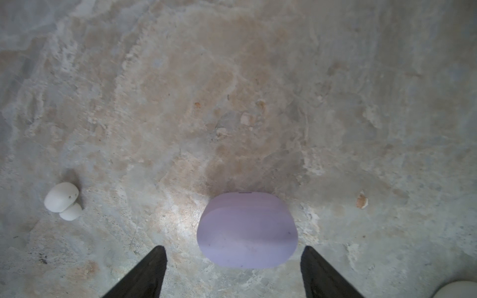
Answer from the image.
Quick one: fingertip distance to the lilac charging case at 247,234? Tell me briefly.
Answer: 1.7 centimetres in a straight line.
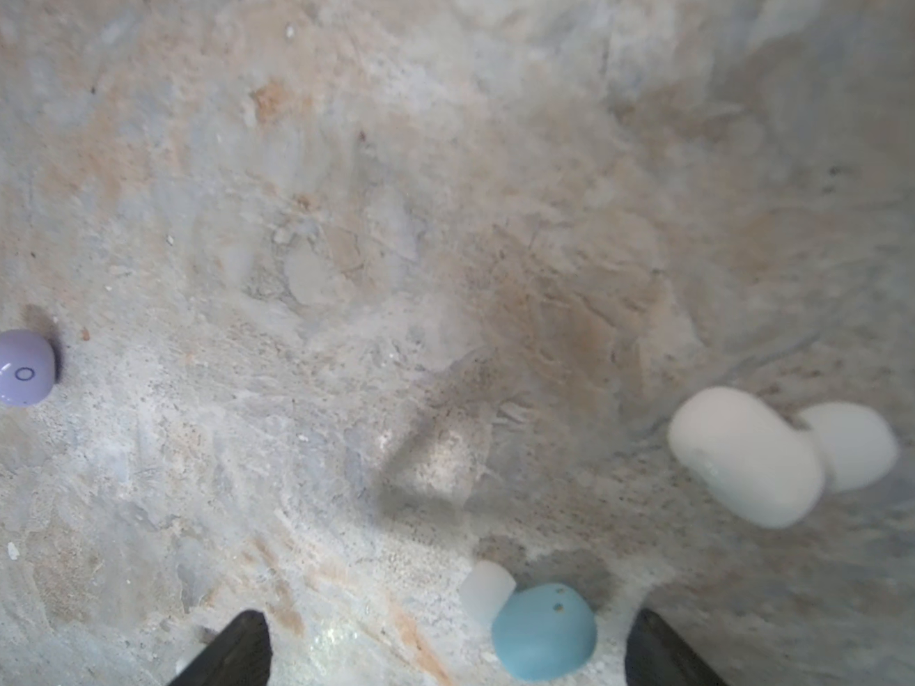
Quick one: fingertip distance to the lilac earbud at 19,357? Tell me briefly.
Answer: 13.4 centimetres in a straight line.
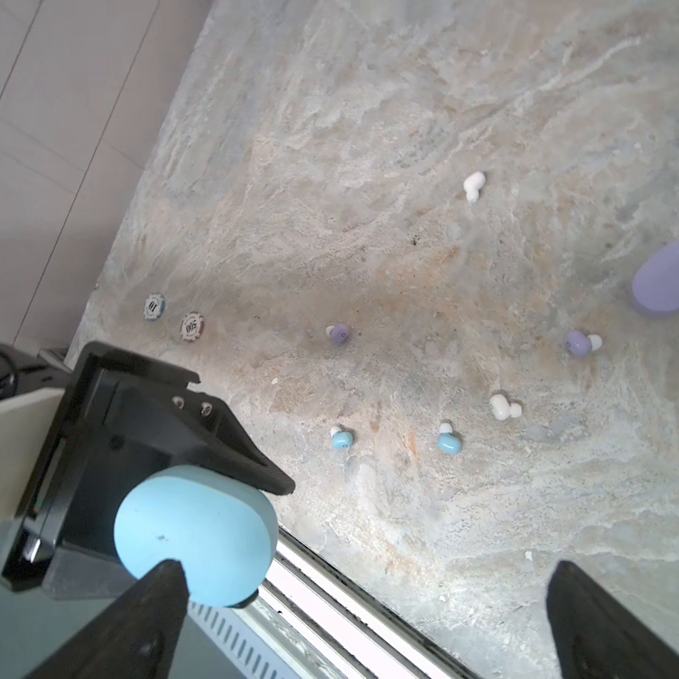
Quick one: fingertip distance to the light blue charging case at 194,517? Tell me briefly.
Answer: 7.5 centimetres in a straight line.
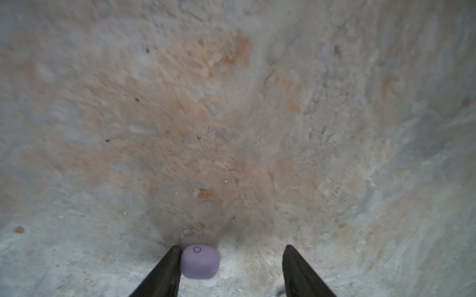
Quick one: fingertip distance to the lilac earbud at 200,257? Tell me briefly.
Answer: 1.5 centimetres in a straight line.
